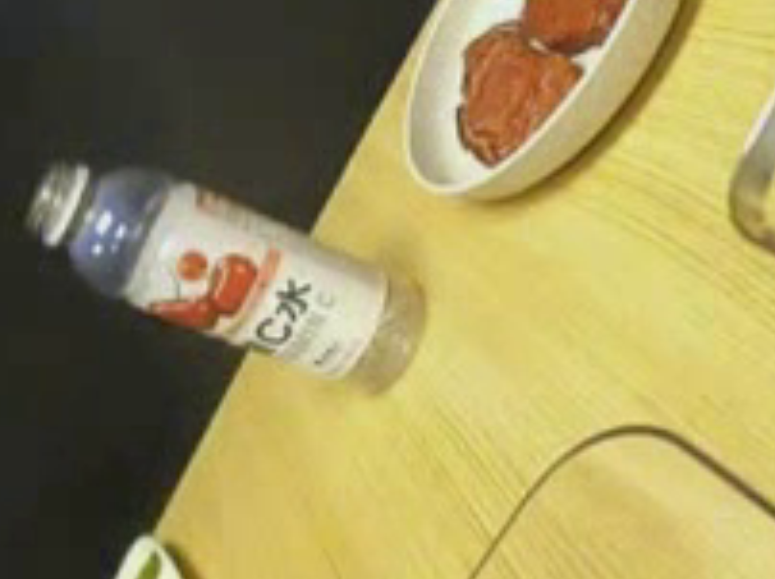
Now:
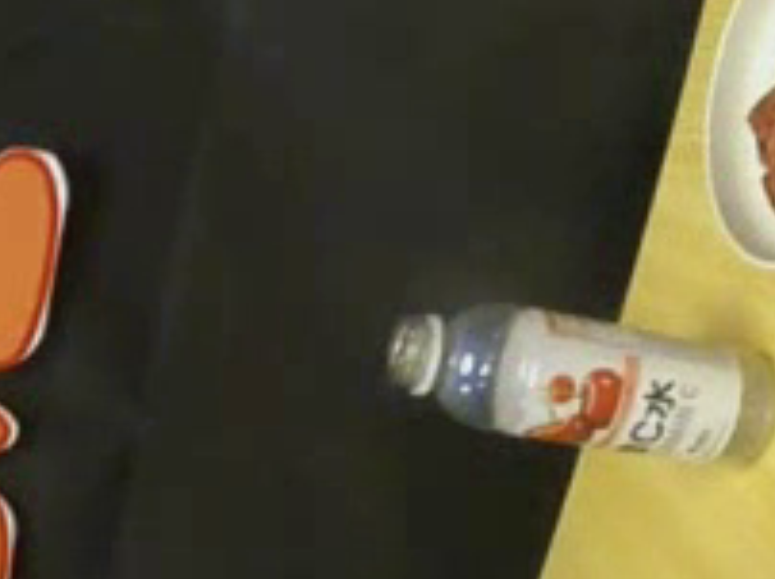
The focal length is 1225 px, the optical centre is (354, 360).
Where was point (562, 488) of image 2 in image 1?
[216, 400]
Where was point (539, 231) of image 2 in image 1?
[249, 141]
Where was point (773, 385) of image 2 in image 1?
[418, 316]
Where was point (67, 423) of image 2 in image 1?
out of view
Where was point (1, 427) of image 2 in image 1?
out of view
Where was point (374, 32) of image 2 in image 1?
out of view
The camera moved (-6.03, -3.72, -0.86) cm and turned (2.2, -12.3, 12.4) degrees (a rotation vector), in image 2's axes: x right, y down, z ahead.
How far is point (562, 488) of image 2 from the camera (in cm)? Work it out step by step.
Match in image 1: (216, 400)
Lens distortion: too large to triangulate
Depth by eye ≈ 87.2 cm
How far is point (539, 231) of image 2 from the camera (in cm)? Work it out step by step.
Match in image 1: (249, 141)
Lens distortion: too large to triangulate
Depth by eye ≈ 79.5 cm
